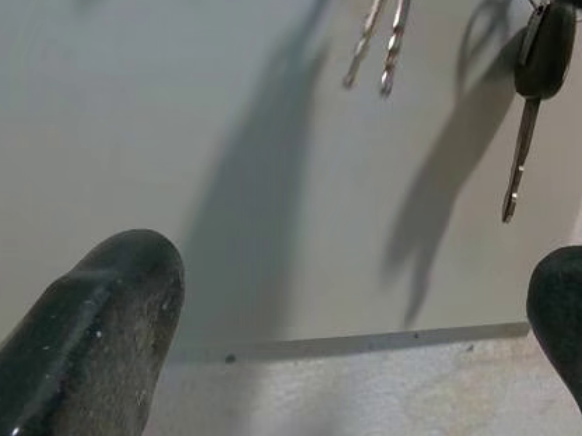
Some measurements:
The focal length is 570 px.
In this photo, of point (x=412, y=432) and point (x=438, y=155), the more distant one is point (x=412, y=432).
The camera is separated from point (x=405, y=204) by 8.4 inches.
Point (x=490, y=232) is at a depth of 9.2 inches.
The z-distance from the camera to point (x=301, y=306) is 8.5 inches.
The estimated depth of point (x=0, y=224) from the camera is 6.6 inches.
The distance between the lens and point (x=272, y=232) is 7.8 inches.
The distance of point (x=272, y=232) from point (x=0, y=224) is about 3.3 inches.
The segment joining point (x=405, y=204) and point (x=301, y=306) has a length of 2.2 inches.
